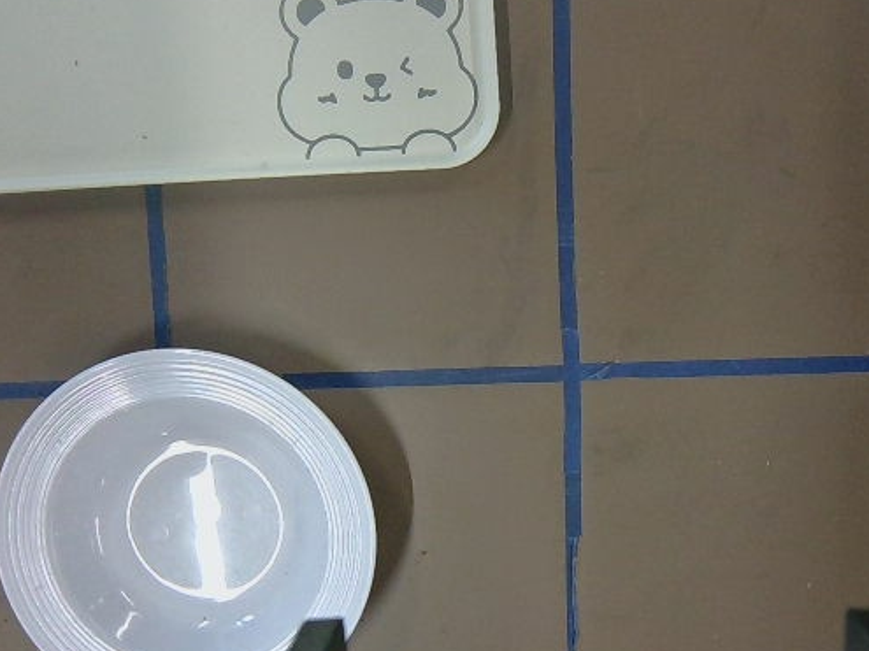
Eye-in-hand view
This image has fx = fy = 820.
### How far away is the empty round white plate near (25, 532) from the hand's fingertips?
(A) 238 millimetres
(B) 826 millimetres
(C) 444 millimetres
(C)

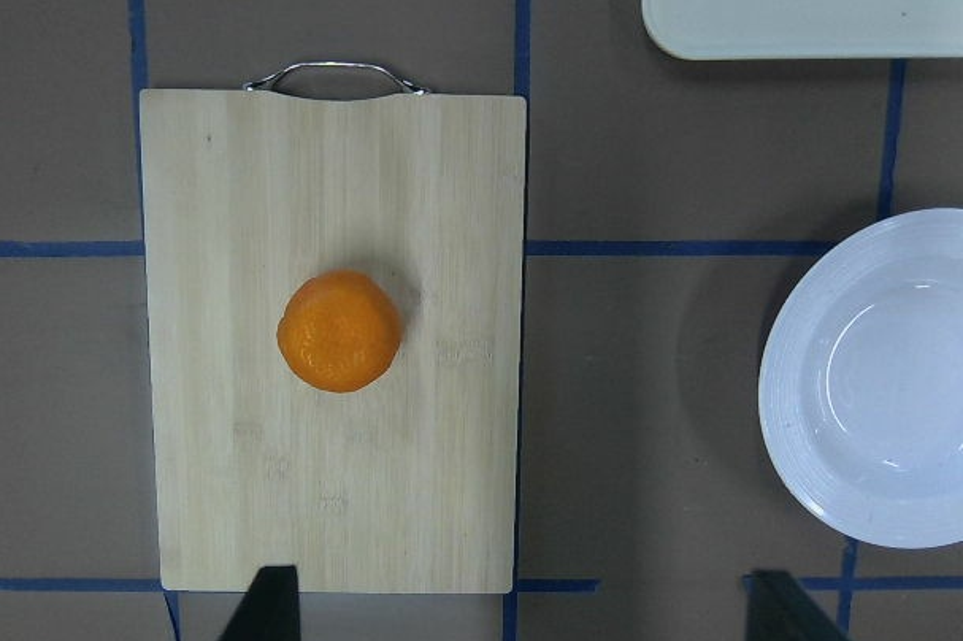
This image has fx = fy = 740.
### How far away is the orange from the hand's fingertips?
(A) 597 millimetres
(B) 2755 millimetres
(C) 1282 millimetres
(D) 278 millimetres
(D)

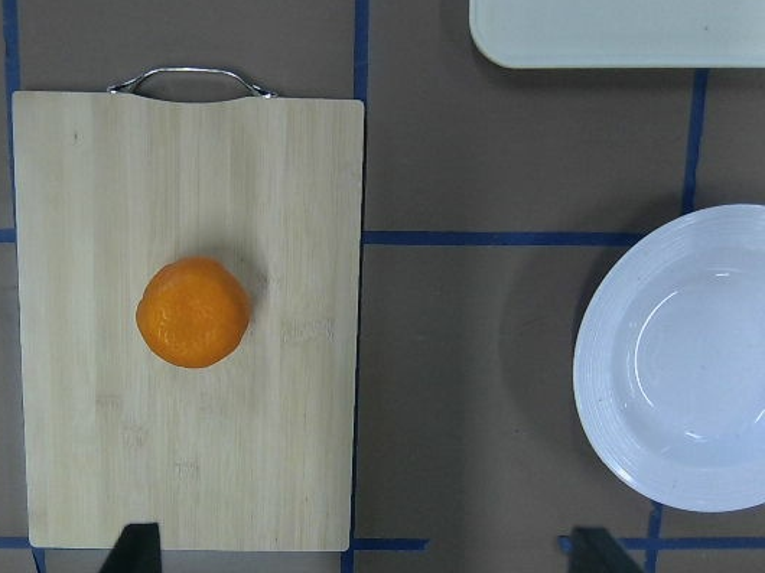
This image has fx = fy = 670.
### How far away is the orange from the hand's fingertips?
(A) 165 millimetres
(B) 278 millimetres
(B)

